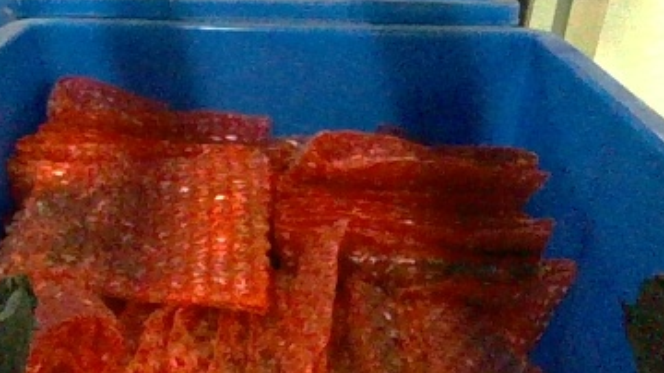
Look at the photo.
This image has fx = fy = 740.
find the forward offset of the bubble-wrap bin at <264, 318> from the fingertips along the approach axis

0.166 m

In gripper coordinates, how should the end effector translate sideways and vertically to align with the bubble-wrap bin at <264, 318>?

left by 0.009 m, down by 0.167 m

